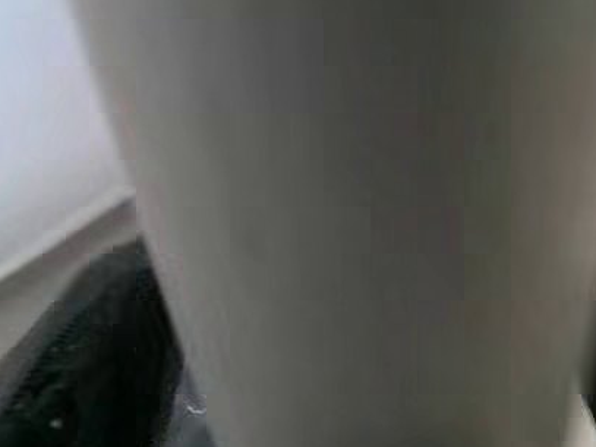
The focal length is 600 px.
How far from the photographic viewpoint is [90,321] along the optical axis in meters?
0.07

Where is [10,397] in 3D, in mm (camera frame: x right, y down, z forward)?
(-29, 17, 63)

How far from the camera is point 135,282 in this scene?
0.07 m

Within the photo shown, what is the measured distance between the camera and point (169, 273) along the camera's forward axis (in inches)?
2.73

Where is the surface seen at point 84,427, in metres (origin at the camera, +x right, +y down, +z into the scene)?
(-0.023, 0.022, 0.066)

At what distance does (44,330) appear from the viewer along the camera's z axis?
69mm

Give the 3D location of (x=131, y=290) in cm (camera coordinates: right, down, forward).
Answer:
(-2.0, 0.8, 7.3)

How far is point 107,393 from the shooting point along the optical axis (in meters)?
0.07

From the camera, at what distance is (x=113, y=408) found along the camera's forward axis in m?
0.07

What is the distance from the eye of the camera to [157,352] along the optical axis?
0.07 meters

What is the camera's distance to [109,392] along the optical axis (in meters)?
0.07

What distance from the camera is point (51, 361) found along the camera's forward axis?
0.214 feet

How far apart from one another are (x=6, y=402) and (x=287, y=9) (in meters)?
0.05
